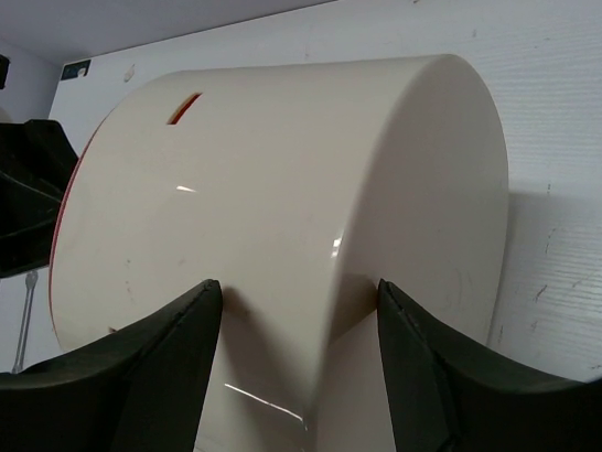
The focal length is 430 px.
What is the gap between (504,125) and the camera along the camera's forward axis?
0.35 m

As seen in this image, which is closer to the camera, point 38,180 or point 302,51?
point 38,180

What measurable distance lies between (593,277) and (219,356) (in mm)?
273

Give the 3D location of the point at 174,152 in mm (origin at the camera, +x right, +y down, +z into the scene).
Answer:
(-53, -31, 186)

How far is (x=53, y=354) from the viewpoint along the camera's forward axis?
0.68 metres

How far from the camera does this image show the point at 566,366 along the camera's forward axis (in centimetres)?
28.7

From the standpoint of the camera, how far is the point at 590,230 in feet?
0.98

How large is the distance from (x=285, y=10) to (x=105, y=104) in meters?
0.39

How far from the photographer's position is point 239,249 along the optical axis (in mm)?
147

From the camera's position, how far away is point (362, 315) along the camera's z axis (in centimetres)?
14.0

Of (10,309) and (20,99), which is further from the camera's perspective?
(20,99)

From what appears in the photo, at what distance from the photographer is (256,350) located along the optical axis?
13.8 cm

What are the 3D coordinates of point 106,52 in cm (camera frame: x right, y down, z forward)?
(-35.4, -31.6, 80.7)

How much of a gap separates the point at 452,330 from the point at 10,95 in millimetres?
1030

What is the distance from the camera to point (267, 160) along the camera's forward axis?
15.4 centimetres

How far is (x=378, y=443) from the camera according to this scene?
0.17 meters

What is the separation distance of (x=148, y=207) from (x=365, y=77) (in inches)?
4.01

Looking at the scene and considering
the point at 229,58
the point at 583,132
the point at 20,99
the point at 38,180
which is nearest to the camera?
the point at 38,180

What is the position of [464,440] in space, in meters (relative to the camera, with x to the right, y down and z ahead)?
(0.024, 0.032, 0.061)

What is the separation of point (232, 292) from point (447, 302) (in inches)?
4.31

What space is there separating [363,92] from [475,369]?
0.355 ft

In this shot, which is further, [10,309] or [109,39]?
[10,309]

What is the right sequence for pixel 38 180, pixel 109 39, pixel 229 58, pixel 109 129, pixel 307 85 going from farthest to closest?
1. pixel 109 39
2. pixel 229 58
3. pixel 38 180
4. pixel 109 129
5. pixel 307 85
